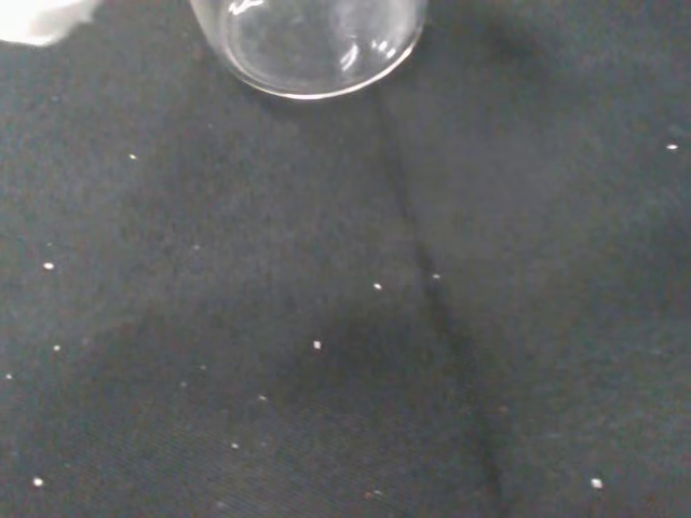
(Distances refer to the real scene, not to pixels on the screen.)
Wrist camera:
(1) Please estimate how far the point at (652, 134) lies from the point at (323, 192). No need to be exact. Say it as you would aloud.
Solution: Eight centimetres.
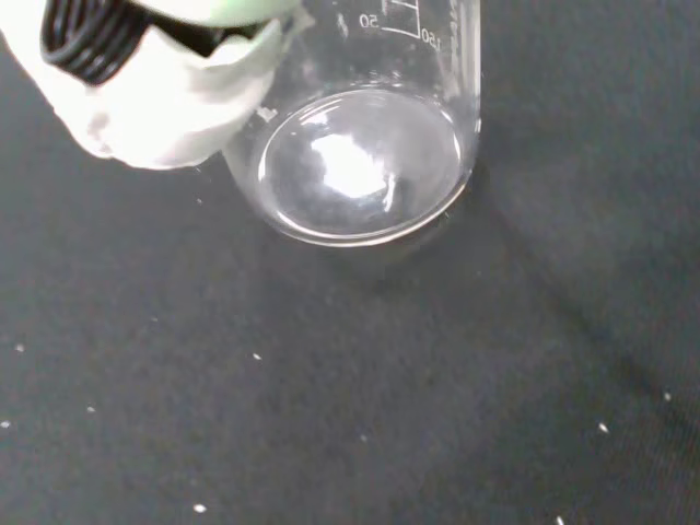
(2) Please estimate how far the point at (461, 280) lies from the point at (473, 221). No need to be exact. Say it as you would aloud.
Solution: Two centimetres.
